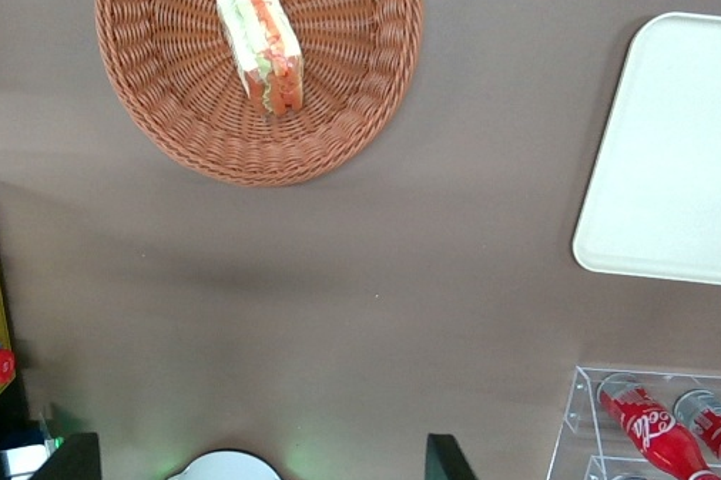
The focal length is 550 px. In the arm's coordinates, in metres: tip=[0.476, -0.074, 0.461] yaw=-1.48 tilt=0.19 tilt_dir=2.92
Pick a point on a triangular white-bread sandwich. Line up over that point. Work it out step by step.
Triangular white-bread sandwich: at (255, 23)
Spot straight below the gripper: (318, 175)
Gap right in the picture: about -0.049 m
Gap up in the picture: about 0.137 m
Picture right, in the arm's axes = (cos(yaw), sin(yaw)) = (cos(-1.48), sin(-1.48)) = (0.091, -0.996)
Picture up, in the arm's axes = (-sin(yaw), cos(yaw)) = (0.996, 0.091)
Move = gap right * picture right + gap up * picture up = -0.049 * (0.091, -0.996) + 0.137 * (0.996, 0.091) = (0.132, 0.061) m
Target = tip + move = (0.476, -0.074) + (0.132, 0.061) = (0.608, -0.013) m
Distance to move = sqrt(0.132^2 + 0.061^2) = 0.145 m
Lined up before moving (within 0.02 m)? 0.145 >= 0.02, so no
